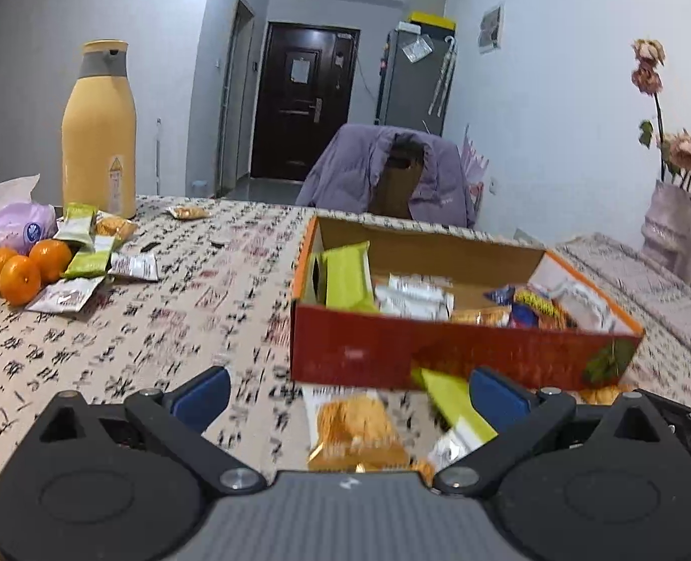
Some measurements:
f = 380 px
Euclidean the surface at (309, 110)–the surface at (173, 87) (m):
2.4
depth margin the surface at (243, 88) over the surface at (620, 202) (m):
2.7
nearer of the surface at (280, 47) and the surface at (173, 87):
surface at (173, 87)
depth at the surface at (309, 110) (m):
4.4
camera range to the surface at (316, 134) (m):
4.5
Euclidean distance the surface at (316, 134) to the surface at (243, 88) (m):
1.2
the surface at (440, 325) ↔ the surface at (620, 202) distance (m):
1.1
